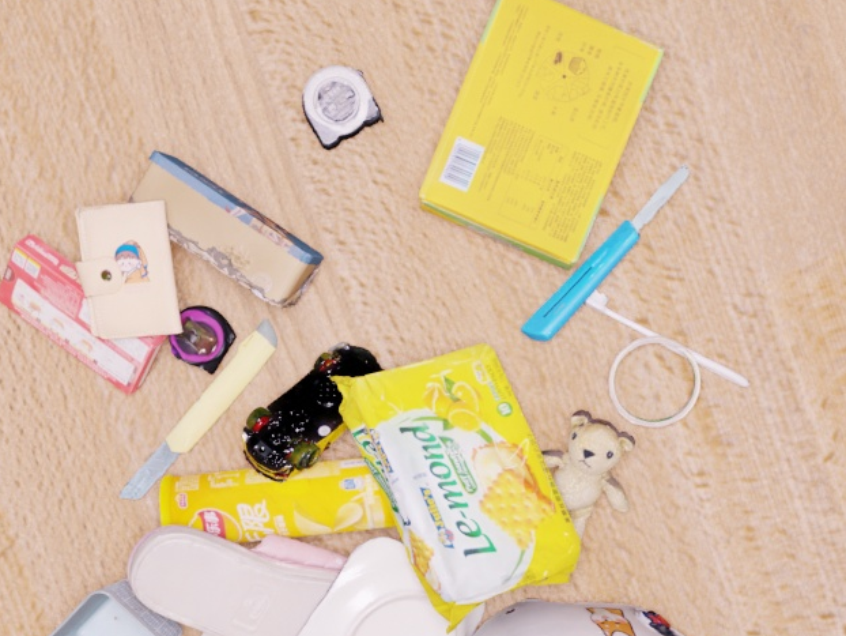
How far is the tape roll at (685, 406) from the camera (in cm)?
117.7
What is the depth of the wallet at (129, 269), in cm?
108.4
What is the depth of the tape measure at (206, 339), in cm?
115.4
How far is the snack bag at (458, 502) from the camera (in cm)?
111.5
